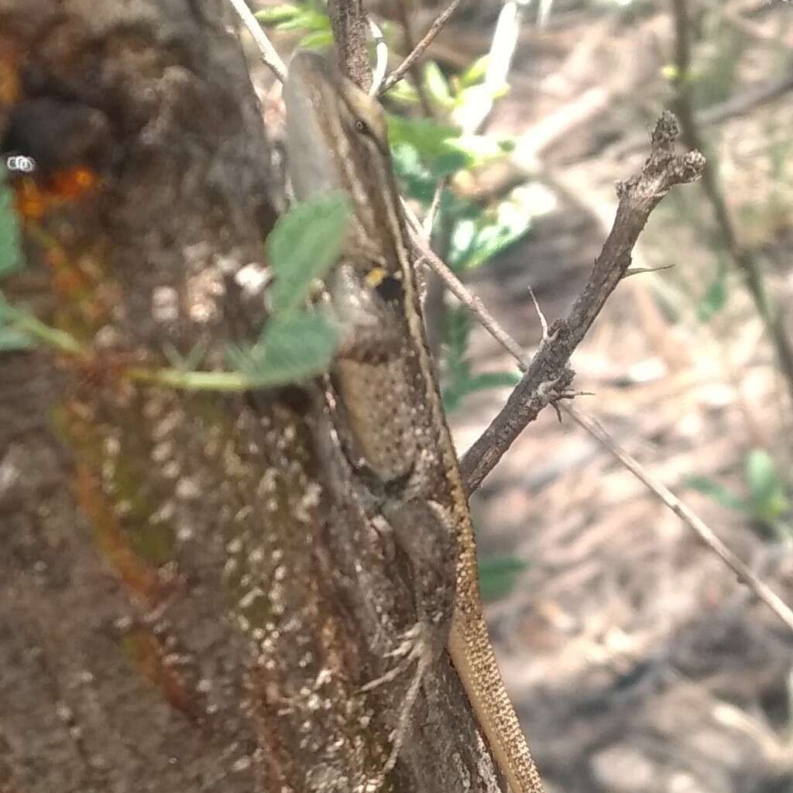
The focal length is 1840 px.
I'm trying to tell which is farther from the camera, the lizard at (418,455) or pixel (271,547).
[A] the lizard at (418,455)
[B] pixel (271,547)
A
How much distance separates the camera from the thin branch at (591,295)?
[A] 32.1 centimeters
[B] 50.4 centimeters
A
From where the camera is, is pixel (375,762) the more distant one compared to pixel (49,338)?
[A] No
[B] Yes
B
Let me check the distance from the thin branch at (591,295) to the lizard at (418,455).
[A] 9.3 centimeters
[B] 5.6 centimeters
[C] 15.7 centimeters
B
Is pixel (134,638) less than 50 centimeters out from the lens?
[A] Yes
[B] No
A
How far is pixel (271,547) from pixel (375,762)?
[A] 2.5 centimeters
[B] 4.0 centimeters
B
